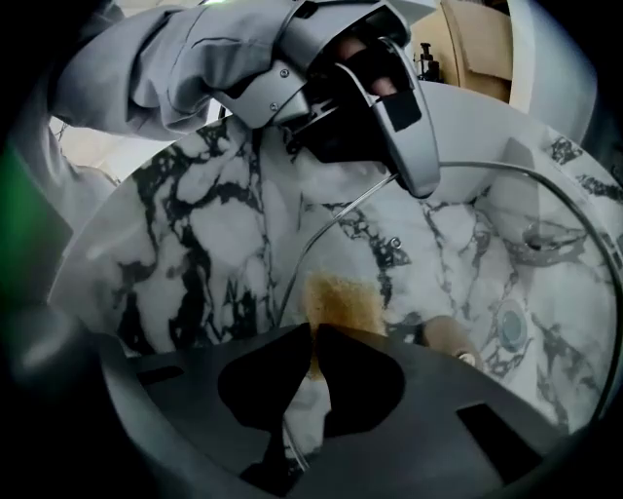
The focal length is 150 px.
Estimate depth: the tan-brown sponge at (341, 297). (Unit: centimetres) Close to 12.3 centimetres.
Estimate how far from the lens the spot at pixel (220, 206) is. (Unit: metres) Close to 0.087 metres.
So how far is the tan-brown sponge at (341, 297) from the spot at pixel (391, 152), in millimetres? It's about 117 millimetres.
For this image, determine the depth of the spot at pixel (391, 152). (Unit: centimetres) I'd say 7.7 centimetres.
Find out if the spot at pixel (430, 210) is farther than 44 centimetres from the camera no
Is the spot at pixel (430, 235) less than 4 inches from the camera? no
